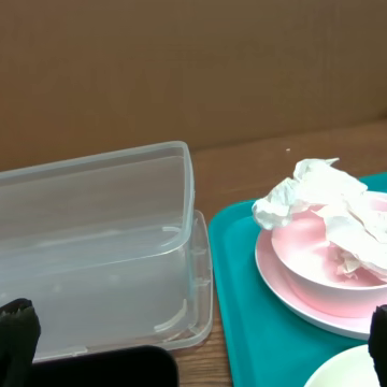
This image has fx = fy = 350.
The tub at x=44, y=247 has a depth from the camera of 17 inches.
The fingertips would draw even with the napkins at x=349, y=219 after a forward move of 7 inches.
